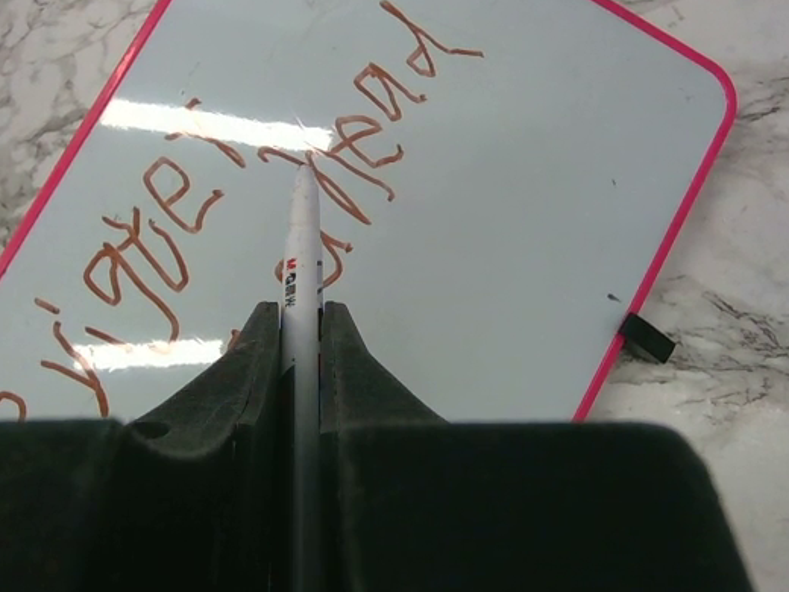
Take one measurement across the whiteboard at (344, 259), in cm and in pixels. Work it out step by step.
Actual size ~ 29.7 cm
Opposite edges: (93, 109), (588, 406)
Size in pixels = sqrt((588 - 93)**2 + (406 - 109)**2) = 577 px
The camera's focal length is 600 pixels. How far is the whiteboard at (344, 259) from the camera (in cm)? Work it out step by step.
Depth = focal length * actual size / size in pixels = 600 * 29.7 / 577 = 30.9 cm
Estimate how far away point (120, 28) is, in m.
0.60
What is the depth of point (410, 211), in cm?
30.9
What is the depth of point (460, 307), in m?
0.31
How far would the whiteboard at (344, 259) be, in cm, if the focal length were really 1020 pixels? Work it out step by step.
Depth = focal length * actual size / size in pixels = 1020 * 29.7 / 577 = 52.5 cm
